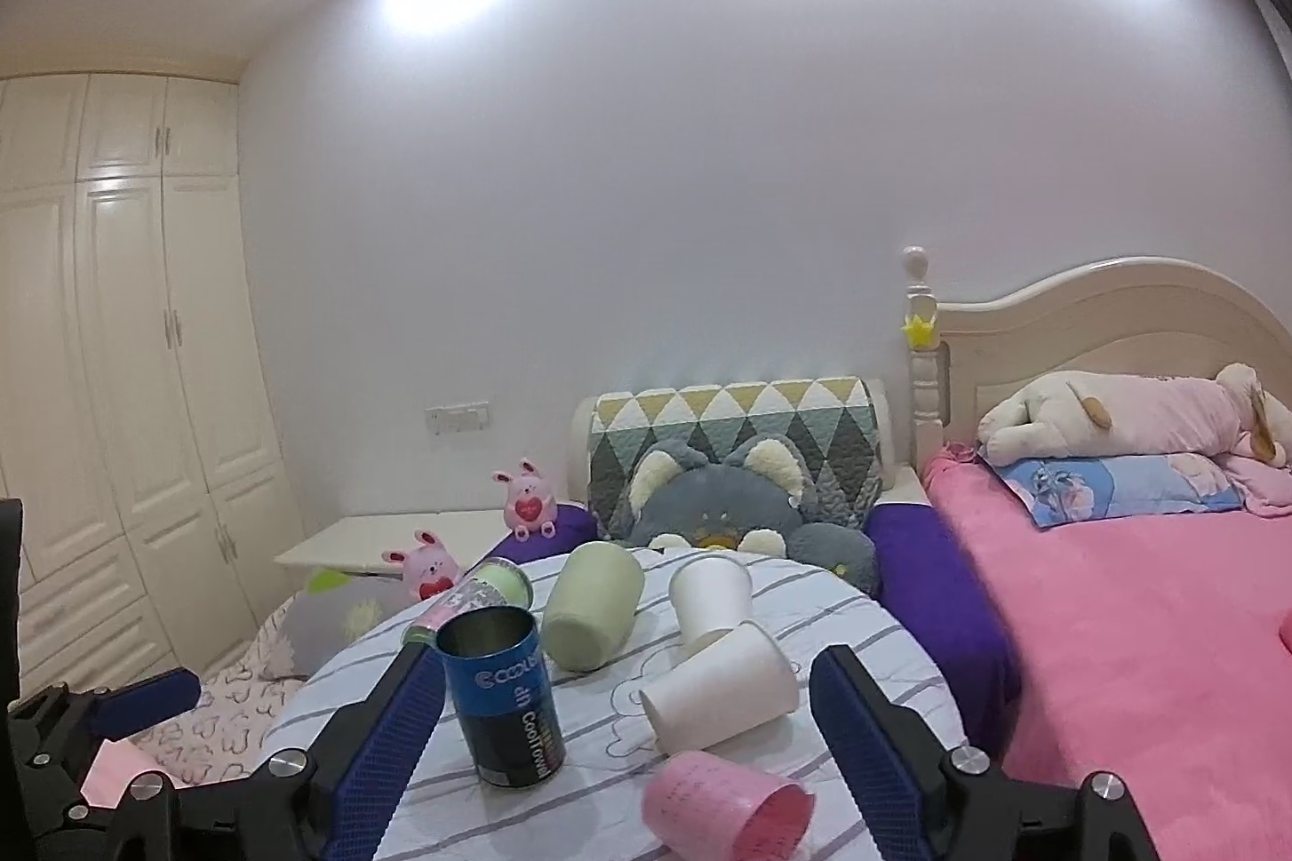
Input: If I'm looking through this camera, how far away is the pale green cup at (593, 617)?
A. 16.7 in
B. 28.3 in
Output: A
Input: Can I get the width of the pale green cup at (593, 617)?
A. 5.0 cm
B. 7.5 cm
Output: B
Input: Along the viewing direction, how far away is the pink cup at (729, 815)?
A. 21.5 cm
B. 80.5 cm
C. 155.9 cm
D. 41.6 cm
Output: A
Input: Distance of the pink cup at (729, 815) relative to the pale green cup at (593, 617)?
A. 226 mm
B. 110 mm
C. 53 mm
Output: A
